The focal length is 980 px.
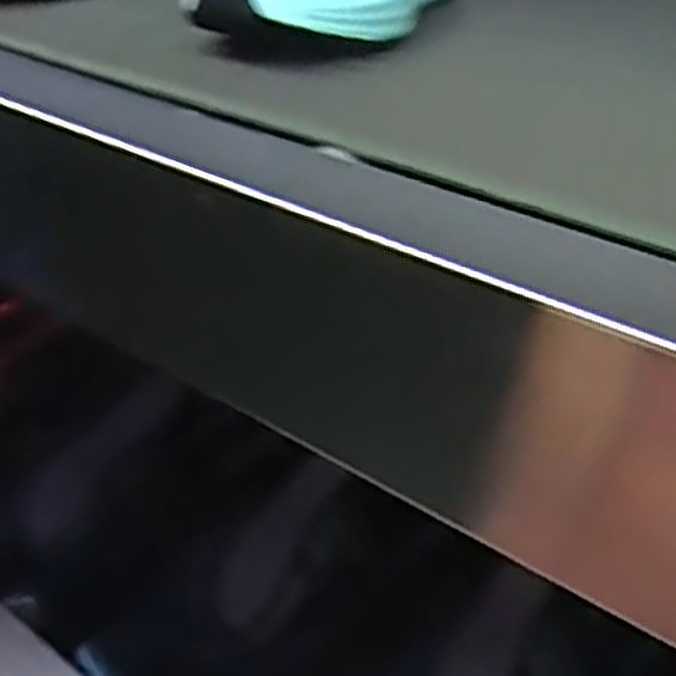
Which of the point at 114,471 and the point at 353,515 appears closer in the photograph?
the point at 353,515

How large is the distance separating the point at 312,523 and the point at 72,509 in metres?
0.23

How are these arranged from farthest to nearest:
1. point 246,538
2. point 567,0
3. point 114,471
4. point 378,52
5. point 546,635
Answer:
point 114,471
point 246,538
point 546,635
point 567,0
point 378,52

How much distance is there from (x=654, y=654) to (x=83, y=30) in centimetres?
54.0

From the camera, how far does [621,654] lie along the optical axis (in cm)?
67.1

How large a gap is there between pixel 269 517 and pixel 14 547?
0.24m

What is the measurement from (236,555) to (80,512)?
6.76 inches

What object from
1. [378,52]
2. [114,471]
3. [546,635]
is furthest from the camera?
[114,471]

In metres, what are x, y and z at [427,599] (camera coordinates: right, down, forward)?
(0.066, 0.191, 0.721)

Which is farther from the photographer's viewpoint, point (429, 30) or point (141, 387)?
point (141, 387)

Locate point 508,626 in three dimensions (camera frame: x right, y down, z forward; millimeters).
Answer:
(120, 205, 701)

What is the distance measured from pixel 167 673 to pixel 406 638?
183mm

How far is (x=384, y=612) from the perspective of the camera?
0.72 m

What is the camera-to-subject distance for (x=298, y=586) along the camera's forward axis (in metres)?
0.76

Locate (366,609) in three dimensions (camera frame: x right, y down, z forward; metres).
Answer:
(0.020, 0.200, 0.722)

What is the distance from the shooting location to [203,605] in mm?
755

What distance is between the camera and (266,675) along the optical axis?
2.330 ft

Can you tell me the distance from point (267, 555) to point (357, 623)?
93 millimetres

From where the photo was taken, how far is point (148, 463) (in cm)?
85.7

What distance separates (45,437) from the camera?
101.1 centimetres

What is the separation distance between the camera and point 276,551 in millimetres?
767

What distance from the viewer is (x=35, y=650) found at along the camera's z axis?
26.67 inches

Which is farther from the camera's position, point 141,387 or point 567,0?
point 141,387
